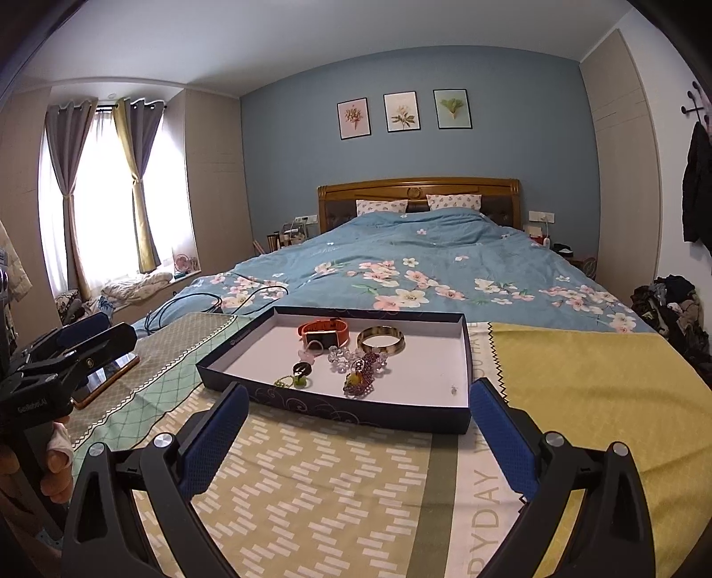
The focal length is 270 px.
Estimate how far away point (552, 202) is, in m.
1.795
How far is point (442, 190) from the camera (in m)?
2.040
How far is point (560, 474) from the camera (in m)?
0.046
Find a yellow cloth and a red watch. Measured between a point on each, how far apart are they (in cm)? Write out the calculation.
Yellow cloth: pixel (579, 366), depth ≈ 24.6 cm
Red watch: pixel (329, 332), depth ≈ 34.9 cm
Offset in the image plane ≈ 30.9 cm
Depth offset = 34.9 − 24.6 = 10.3 cm
Straight-line distance = √(offset in the image plane² + depth offset²) = √(30.9² + 10.3²) = 32.6 cm
